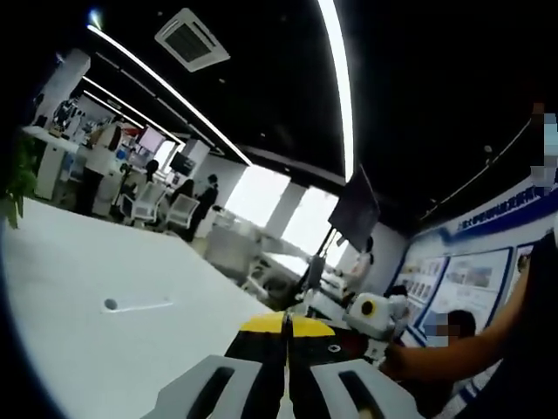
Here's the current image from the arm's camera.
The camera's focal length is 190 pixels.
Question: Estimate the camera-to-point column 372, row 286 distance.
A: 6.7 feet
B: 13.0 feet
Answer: B

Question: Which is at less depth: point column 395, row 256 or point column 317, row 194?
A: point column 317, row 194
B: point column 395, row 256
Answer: B

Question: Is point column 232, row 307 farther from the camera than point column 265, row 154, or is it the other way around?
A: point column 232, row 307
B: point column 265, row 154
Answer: B

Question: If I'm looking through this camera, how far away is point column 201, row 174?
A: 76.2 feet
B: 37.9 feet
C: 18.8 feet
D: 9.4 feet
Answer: C

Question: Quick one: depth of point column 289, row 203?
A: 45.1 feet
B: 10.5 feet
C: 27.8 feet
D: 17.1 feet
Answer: D

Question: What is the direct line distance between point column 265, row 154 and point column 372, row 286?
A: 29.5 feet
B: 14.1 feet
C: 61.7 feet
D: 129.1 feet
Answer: B

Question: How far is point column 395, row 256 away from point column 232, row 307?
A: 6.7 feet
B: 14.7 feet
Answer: B

